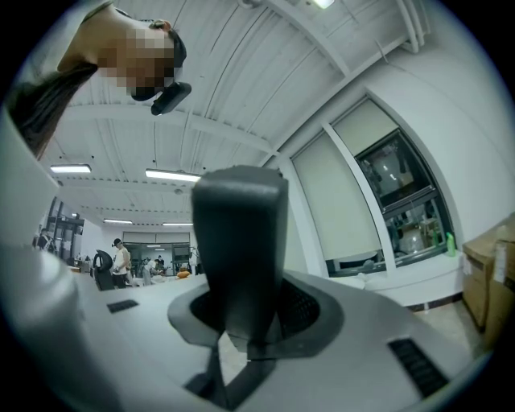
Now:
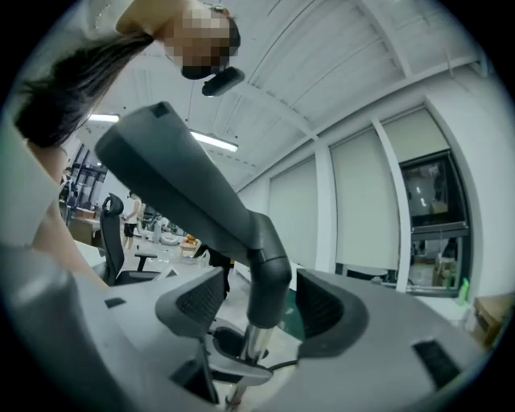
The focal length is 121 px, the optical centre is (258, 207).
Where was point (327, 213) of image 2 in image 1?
[304, 219]
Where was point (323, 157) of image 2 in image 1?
[287, 169]
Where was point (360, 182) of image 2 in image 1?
[324, 183]
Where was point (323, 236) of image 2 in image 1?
[306, 240]
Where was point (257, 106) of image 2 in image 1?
[218, 137]
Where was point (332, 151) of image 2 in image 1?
[294, 161]
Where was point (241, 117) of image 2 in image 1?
[205, 150]
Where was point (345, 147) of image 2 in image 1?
[304, 155]
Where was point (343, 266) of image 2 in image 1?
[333, 261]
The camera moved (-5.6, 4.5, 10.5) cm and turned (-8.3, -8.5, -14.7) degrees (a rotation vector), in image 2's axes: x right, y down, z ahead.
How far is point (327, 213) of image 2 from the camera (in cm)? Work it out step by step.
In image 1: (304, 219)
Lens distortion: too large to triangulate
Depth by eye ≈ 148.7 cm
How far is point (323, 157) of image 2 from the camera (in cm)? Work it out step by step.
In image 1: (287, 169)
Lens distortion: too large to triangulate
Depth by eye ≈ 170.4 cm
